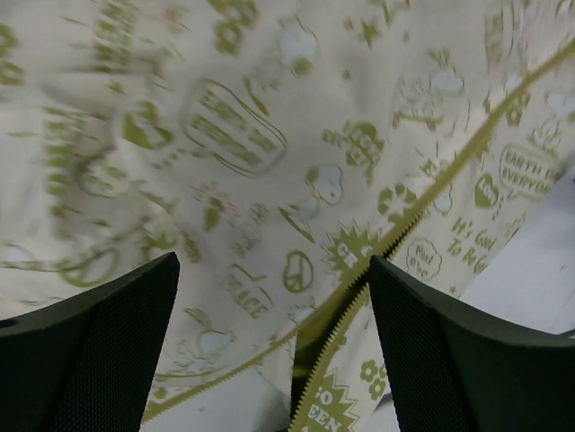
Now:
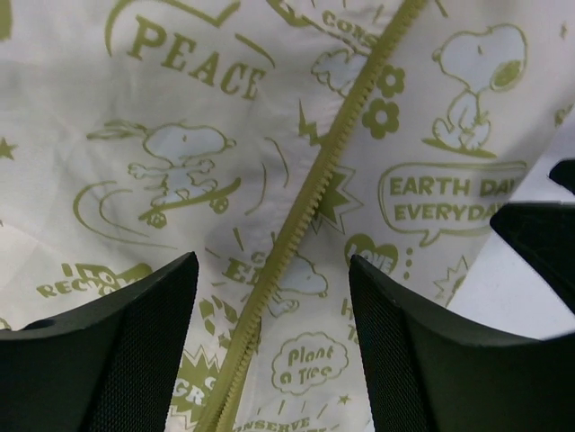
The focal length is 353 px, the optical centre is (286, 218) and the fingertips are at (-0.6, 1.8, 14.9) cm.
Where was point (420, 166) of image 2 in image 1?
[521, 149]
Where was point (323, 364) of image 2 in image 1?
[424, 268]
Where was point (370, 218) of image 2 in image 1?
[494, 168]
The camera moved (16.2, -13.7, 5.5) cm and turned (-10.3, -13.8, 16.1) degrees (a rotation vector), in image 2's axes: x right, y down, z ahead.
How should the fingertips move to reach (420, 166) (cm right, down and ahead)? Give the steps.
In image 1: (521, 149)
Lens distortion: small
Without the rotation = (521, 149) rotated by (10.3, 13.8, -16.1) degrees = (647, -44)
Shift in x = 647 − 420 = 227 px
Pixels from centre = 647 − 286 = 361 px
Depth = (focal length × move right − pixels from centre × move ahead) ÷ shift = (353 × 16.2 − 361 × 5.5) ÷ 227 = (5718.6 − 1985.5) ÷ 227 = 3733.1 ÷ 227 = 16.4 cm
Right of the camera = (x − centre x) × depth ÷ focal length = (420 − 286) × 16.4 ÷ 353 = 6.2 cm
Down from the camera = (y − centre y) × depth ÷ focal length = (166 − 218) × 16.4 ÷ 353 = -2.4 cm
From the fingertips = (right, down, depth) − fingertips = (6.2, -2.4, 16.4) − (-0.6, 1.8, 14.9) = (6.8, -4.2, 1.5) cm
Between the fingers? no
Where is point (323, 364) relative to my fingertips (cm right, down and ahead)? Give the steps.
In image 1: (424, 268)
Lens distortion: small
Without the rotation = (424, 268) rotated by (10.3, 13.8, -16.1) degrees = (535, 148)
Shift in y = 148 − 364 = -216 px
Pixels from centre = 148 − 218 = -70 px
Depth = (focal length × move down − pixels from centre × move ahead) ÷ shift = (353 × (-13.7) − (-70) × 5.5) ÷ (-216) = (-4836.1 − (-385)) ÷ (-216) = -4451.1 ÷ (-216) = 20.6 cm
Right of the camera = (x − centre x) × depth ÷ focal length = (323 − 286) × 20.6 ÷ 353 = 2.2 cm
Down from the camera = (y − centre y) × depth ÷ focal length = (364 − 218) × 20.6 ÷ 353 = 8.5 cm
From the fingertips = (right, down, depth) − fingertips = (2.2, 8.5, 20.6) − (-0.6, 1.8, 14.9) = (2.8, 6.7, 5.7) cm
Between the fingers? no
